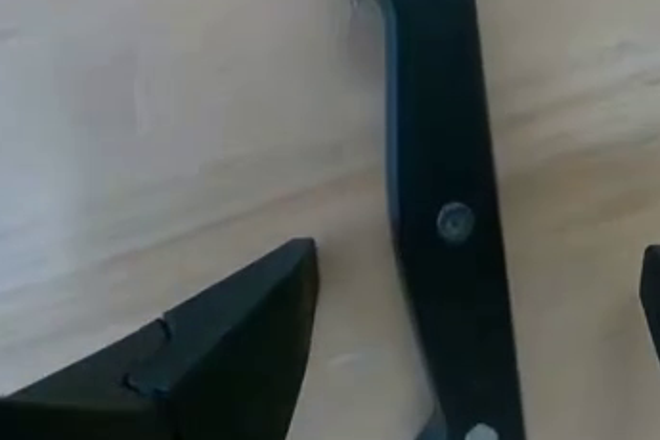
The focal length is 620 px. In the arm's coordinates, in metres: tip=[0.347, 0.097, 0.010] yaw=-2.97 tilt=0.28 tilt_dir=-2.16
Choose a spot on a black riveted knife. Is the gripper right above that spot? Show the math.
Black riveted knife: at (444, 203)
Going straight down, the gripper lands at: (476, 278)
Offset right in the image ≈ -0.009 m
Offset up in the image ≈ 0.016 m
Image right, in the arm's axes = (cos(yaw), sin(yaw)) = (cos(-2.97), sin(-2.97)) = (-0.985, -0.171)
Image up, in the arm's axes = (-sin(yaw), cos(yaw)) = (0.171, -0.985)
Move = offset right · image right + offset up · image up = -0.009 · (-0.985, -0.171) + 0.016 · (0.171, -0.985) = (0.012, -0.014) m
New position = tip + move = (0.347, 0.097) + (0.012, -0.014) = (0.359, 0.083) m
Length of the move = √(0.012² + (-0.014)²) = 0.018 m
Lined up (within 0.02 m)? 0.018 < 0.02, so yes
